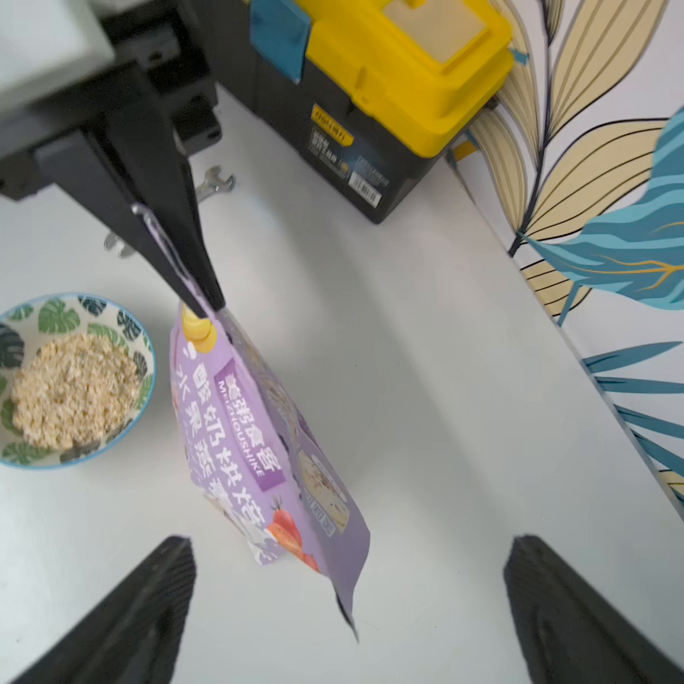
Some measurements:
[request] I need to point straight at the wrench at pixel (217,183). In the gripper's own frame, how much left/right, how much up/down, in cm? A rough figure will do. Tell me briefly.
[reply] Shift 15 cm left and 4 cm up.
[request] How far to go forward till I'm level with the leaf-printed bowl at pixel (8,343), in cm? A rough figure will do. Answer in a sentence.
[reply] The fingertips would come level with the leaf-printed bowl at pixel (8,343) after a forward move of 19 cm.
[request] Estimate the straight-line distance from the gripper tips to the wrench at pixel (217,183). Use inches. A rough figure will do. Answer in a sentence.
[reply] Distance from the claw tips to the wrench at pixel (217,183) is estimated at 16 in.
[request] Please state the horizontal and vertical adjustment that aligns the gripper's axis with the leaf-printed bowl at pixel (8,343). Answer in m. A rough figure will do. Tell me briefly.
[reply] Move 0.26 m left and 0.04 m down.
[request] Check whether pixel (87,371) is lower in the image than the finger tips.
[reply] No.
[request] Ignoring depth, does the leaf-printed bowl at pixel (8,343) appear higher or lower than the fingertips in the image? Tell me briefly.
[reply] In the image, the leaf-printed bowl at pixel (8,343) appears higher than the fingertips.
